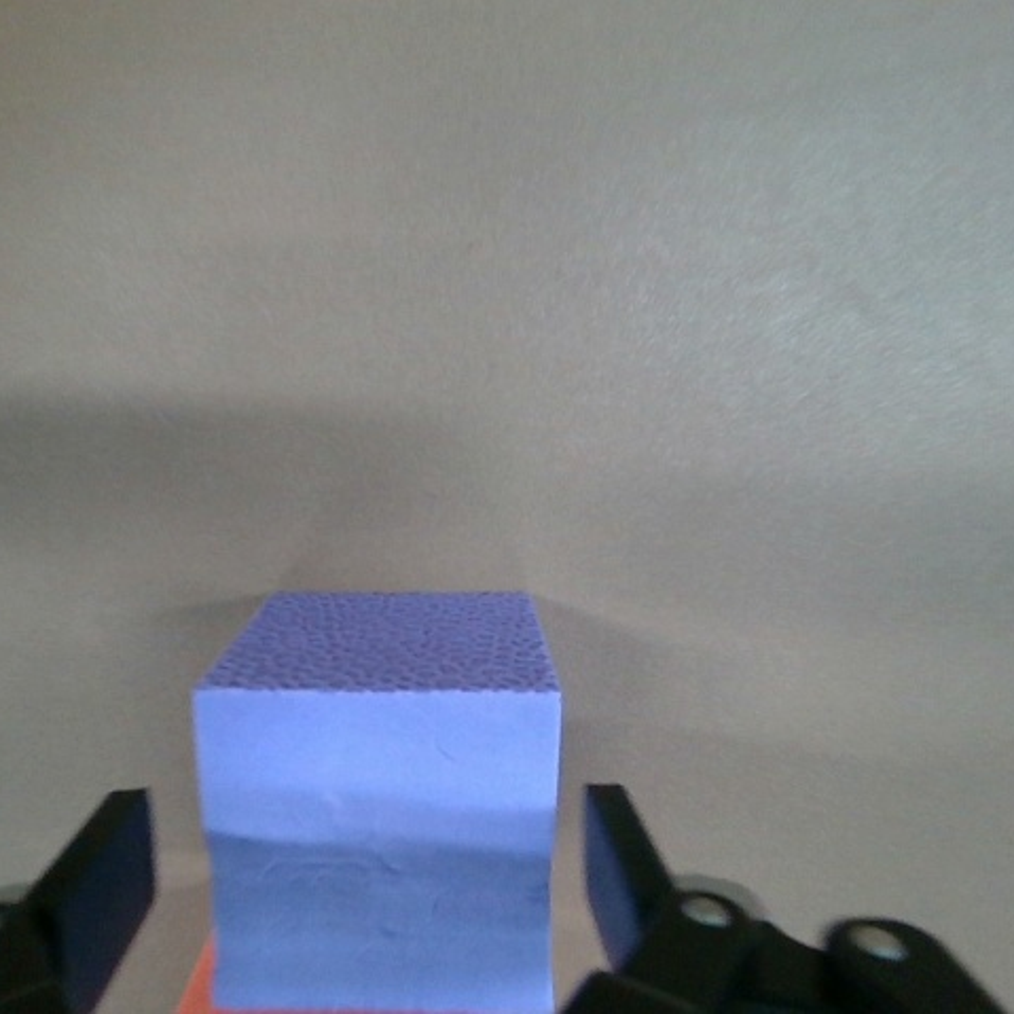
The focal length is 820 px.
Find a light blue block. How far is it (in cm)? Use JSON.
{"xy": [377, 729], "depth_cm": 12.7}
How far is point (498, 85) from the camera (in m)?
0.169
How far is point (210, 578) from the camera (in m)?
0.182
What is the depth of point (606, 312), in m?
0.175
